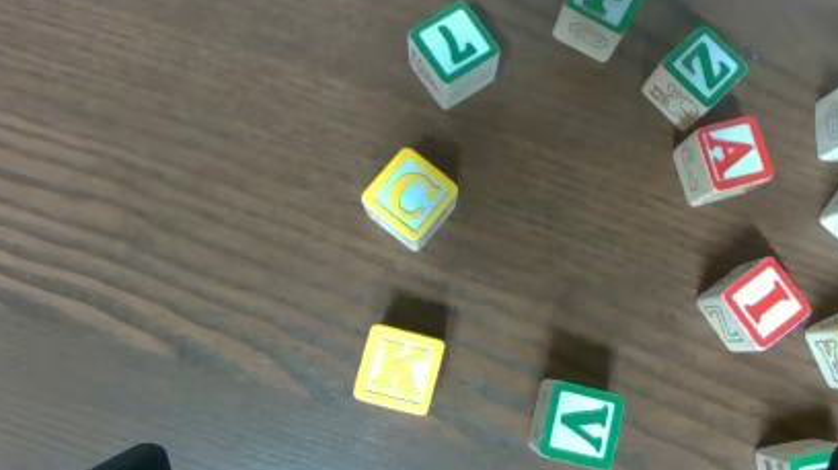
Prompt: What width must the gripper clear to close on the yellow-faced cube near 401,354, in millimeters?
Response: 30 millimeters

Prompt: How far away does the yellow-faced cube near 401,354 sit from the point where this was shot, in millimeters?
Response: 263 millimeters

